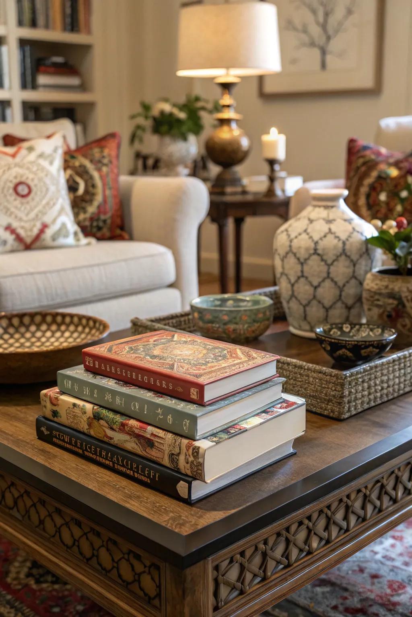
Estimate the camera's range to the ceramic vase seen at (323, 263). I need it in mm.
Approximately 2023 mm.

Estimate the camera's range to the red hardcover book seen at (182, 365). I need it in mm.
Approximately 1436 mm.

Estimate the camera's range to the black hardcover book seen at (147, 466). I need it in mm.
Approximately 1383 mm.

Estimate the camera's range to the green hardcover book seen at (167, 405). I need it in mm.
Approximately 1372 mm.

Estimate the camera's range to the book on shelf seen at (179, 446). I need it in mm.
Approximately 1351 mm.

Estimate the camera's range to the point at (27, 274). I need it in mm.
Approximately 2871 mm.

